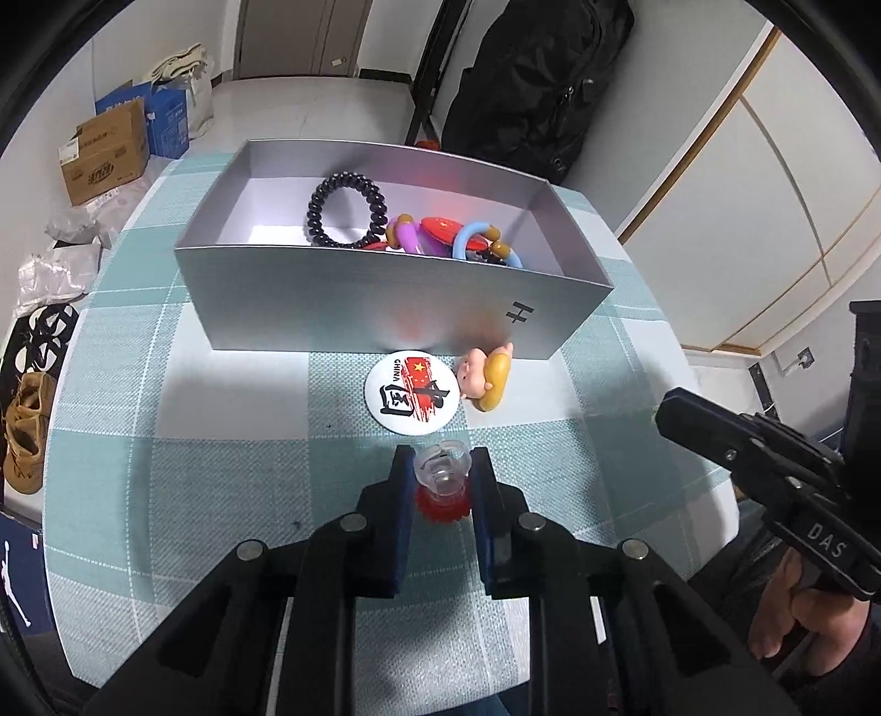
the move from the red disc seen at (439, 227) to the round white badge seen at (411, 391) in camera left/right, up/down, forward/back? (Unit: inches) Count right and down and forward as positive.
(-0.5, 3.6, -1.3)
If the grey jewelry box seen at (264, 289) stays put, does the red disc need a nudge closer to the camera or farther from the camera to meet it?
closer
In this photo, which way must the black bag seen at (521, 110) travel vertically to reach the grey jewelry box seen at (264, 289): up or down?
down
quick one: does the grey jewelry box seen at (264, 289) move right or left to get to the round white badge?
right
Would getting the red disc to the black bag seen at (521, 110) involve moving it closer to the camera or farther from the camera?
farther
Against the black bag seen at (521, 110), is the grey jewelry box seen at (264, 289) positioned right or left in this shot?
left
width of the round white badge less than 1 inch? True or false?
false
